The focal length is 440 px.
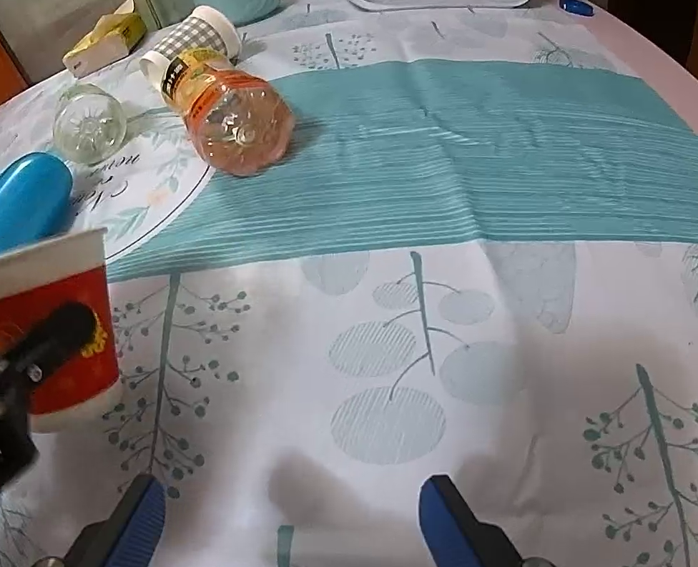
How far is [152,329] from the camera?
0.678 feet

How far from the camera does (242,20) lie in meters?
0.50

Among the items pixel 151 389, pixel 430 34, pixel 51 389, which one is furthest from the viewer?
pixel 430 34

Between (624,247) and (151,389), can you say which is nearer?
(151,389)

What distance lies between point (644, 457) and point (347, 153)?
0.770 ft

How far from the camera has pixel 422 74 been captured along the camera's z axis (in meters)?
0.34

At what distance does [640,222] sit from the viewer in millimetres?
217

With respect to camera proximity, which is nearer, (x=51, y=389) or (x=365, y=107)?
(x=51, y=389)

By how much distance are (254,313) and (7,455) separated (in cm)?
13.4

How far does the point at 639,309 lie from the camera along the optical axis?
0.18m

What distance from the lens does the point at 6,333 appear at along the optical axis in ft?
0.42

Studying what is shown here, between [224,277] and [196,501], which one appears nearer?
[196,501]

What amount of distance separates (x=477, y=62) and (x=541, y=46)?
10.2cm

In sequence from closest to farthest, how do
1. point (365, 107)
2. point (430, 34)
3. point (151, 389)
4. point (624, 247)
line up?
point (151, 389) → point (624, 247) → point (365, 107) → point (430, 34)

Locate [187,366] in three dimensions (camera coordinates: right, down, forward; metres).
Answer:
(-0.075, 0.037, 0.190)

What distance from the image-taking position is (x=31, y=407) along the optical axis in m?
0.14

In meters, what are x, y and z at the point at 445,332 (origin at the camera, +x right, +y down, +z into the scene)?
(0.042, 0.020, 0.186)

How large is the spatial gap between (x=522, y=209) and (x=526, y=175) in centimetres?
3.2

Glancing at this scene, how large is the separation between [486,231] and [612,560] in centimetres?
16.4

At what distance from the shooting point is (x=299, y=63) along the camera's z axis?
0.38 m

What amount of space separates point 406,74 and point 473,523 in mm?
343

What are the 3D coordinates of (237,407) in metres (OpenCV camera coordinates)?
(-0.047, 0.052, 0.174)

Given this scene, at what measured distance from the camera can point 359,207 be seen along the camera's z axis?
0.24m
